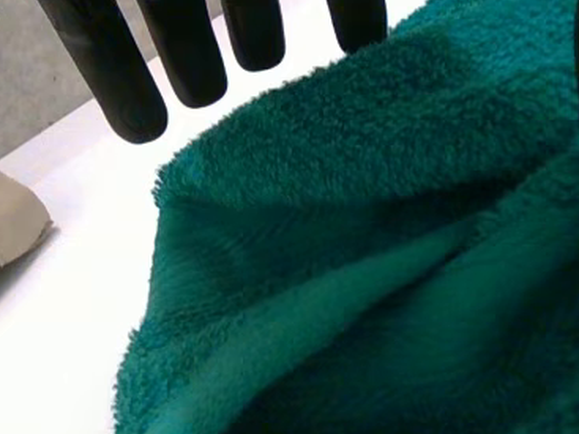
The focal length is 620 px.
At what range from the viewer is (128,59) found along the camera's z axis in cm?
13.6

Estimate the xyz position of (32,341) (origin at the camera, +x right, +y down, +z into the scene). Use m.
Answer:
(-0.100, 0.049, 0.253)

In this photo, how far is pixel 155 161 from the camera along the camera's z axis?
0.346 metres

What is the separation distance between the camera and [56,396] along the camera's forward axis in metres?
0.214

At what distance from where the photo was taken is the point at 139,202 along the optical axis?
1.016 ft

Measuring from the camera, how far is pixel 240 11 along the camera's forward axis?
6.39 inches

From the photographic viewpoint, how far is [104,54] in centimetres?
13.3

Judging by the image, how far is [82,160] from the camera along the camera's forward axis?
42.4 centimetres

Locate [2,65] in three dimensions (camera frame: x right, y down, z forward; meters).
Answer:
(-0.253, -0.135, 0.568)

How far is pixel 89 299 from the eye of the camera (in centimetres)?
25.6

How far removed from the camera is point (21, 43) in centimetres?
56.7

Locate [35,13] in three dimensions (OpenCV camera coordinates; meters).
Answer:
(-0.224, -0.181, 0.563)

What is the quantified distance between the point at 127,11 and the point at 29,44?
9.1 centimetres
